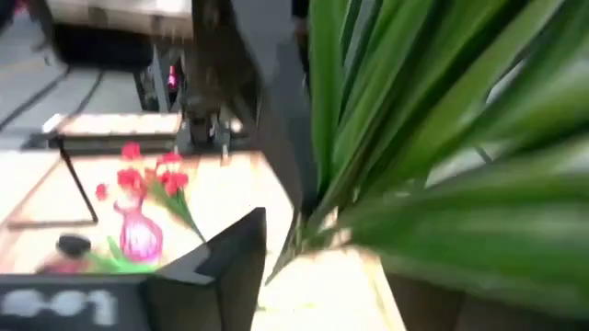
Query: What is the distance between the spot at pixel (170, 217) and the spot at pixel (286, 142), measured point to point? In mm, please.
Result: About 500 mm apart.
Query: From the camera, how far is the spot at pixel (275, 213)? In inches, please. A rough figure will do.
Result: 22 in.
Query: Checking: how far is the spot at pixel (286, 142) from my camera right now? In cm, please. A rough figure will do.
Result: The depth is 9 cm.
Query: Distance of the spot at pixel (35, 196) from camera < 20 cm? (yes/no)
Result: no
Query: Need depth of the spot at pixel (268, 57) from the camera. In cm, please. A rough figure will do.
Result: 9 cm from the camera.
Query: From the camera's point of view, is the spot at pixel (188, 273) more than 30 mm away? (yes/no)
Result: yes
